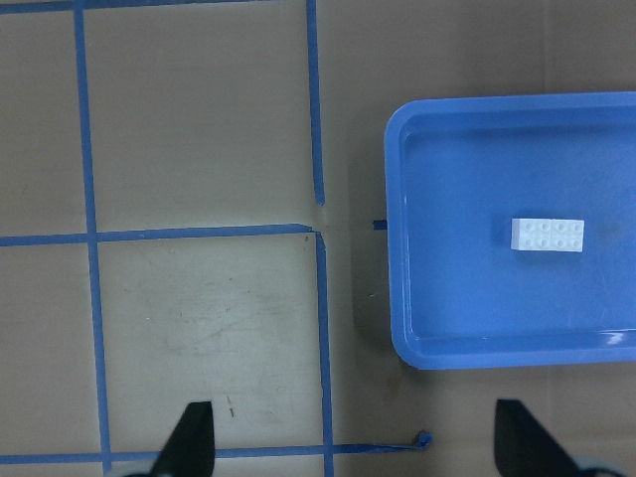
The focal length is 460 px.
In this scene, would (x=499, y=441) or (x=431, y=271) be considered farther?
(x=431, y=271)

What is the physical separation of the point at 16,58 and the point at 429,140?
44.0 cm

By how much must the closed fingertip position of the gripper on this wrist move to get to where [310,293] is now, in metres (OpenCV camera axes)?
(-0.023, -0.001, 0.328)

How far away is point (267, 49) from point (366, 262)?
244 millimetres

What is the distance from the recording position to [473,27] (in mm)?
474

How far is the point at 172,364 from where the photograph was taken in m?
0.493

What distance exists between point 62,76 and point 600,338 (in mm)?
625

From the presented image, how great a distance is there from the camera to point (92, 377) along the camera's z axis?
49.5cm

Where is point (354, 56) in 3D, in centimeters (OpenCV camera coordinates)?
(3.5, -19.1, 47.6)

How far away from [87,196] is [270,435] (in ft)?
1.052

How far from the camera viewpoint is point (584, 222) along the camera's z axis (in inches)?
18.95

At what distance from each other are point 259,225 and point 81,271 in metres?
0.196

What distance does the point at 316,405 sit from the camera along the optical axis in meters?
0.494

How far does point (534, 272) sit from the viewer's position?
48.5 centimetres

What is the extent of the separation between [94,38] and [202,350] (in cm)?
34.5

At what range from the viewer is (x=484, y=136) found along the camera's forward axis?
47.7cm

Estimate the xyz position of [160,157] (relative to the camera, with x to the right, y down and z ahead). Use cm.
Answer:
(-16.8, -8.7, 48.3)

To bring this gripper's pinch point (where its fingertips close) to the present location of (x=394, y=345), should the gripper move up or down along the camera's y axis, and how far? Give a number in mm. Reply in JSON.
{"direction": "down", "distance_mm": 47}

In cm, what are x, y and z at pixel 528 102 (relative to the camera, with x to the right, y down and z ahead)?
(20.0, -13.3, 44.4)

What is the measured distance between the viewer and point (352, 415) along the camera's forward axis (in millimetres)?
495

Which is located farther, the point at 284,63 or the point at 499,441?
the point at 284,63

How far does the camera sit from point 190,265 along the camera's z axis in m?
0.488

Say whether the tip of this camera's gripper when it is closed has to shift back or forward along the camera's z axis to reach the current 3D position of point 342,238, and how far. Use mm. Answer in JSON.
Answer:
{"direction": "forward", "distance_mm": 325}

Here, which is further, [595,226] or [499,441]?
[595,226]

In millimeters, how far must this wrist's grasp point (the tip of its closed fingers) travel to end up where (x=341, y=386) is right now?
347
